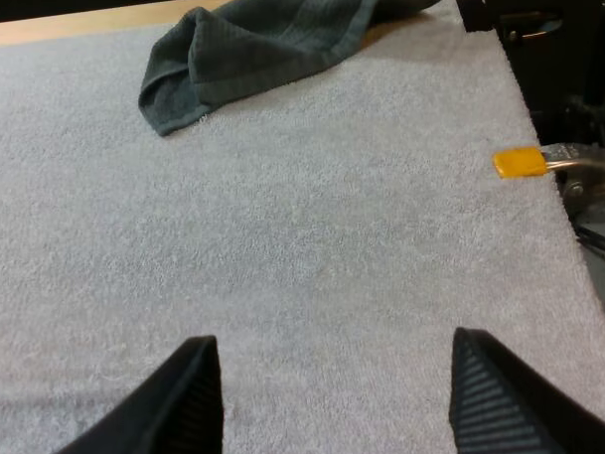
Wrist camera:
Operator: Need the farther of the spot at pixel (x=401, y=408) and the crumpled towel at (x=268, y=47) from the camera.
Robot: My answer is the crumpled towel at (x=268, y=47).
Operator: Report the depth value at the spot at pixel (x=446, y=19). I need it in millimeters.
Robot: About 585 mm from the camera.
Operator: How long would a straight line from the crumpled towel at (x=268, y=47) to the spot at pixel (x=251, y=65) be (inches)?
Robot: Best guess: 0.9 in.
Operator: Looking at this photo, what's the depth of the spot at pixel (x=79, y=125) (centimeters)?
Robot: The camera is 54.7 cm from the spot at pixel (x=79, y=125).
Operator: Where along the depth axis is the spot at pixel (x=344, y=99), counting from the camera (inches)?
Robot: 20.6 in, roughly.
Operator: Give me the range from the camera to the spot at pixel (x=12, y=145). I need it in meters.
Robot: It's roughly 0.542 m from the lens.
